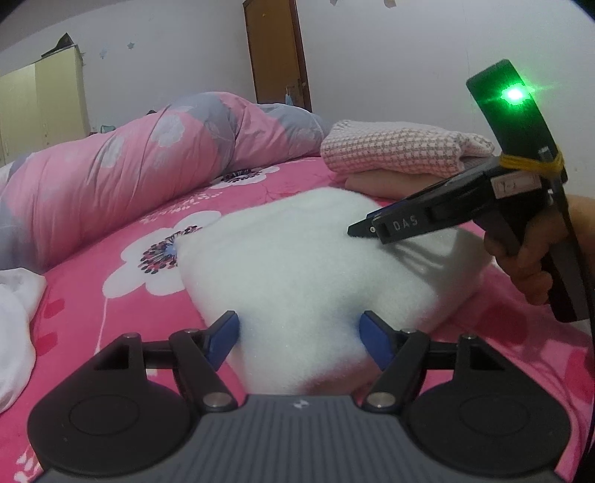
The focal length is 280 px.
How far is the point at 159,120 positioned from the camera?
1.946 feet

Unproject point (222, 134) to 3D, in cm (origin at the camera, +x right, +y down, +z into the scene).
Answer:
(-21.6, -33.7, 70.0)

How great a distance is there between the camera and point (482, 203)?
132 millimetres

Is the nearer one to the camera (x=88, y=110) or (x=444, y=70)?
(x=444, y=70)

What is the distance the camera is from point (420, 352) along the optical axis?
0.083 meters

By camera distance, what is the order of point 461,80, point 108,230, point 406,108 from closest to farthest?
point 108,230 → point 461,80 → point 406,108

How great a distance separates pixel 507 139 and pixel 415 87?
1.439m

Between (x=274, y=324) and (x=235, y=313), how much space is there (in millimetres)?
22

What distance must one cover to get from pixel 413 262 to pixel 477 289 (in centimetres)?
8.2

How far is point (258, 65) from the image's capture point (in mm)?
2169

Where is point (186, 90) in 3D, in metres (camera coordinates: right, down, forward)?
(-1.036, -1.498, 2.042)

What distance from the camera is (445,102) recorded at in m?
1.087

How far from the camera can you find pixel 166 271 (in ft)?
1.139

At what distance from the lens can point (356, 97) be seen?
5.059 feet

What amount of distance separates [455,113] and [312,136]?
0.782 metres

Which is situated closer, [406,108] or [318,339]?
[318,339]

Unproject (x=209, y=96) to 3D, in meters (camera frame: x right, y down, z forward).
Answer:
(-0.269, -0.474, 0.699)

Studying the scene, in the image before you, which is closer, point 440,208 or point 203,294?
point 440,208

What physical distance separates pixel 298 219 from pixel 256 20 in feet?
8.909

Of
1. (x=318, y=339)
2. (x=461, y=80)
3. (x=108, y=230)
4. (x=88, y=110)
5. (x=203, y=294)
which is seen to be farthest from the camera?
(x=88, y=110)

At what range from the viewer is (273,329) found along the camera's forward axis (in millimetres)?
146

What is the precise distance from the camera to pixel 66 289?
1.095 ft

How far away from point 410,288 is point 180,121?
0.685m
